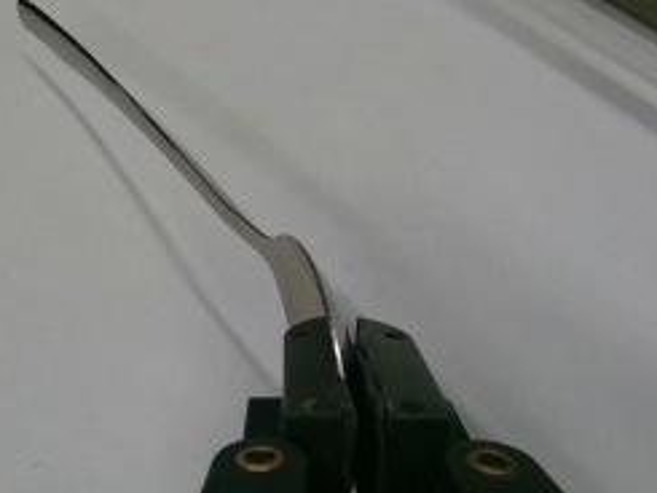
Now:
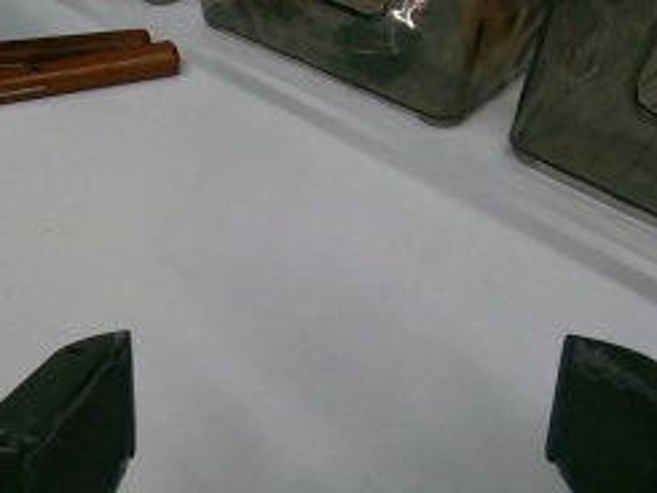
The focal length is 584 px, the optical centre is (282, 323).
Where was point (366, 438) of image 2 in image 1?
[292, 191]
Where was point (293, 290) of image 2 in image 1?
[253, 65]
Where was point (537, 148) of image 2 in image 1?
out of view
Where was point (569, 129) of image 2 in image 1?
out of view
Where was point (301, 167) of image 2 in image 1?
out of view
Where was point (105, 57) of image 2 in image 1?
out of view
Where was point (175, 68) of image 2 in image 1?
out of view
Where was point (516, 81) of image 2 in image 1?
out of view
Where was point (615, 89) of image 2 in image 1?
out of view
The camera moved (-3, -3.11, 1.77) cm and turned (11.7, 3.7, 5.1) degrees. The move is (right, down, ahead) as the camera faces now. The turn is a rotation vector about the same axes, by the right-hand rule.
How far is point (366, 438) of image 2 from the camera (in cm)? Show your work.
Same point in image 1: (292, 191)
Lens distortion: small
With the camera's turn undone = (292, 191) rotated by (-11.7, -3.7, -5.1) degrees = (248, 314)
Disparity in y = 314 − 438 = -124 px
Pixels from centre = 314 − 323 = -9 px
Depth = (focal length × move down − pixels from centre × move ahead) / disparity = (584 × (-3.11) − (-9) × 1.77) / (-124) = (-1816.24 − (-15.93)) / (-124) = -1800.31 / (-124) = 14.5 cm
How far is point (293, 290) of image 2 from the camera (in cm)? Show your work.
Same point in image 1: (253, 65)
Lens distortion: small
With the camera's turn undone = (253, 65) rotated by (-11.7, -3.7, -5.1) degrees = (202, 201)
Disparity in x = 202 − 293 = -91 px
Pixels from centre = 202 − 282 = -80 px
Depth = (focal length × move right − pixels from centre × move ahead) / disparity = (584 × (-3) − (-80) × 1.77) / (-91) = (-1752 − (-141.6)) / (-91) = -1610.4 / (-91) = 17.7 cm
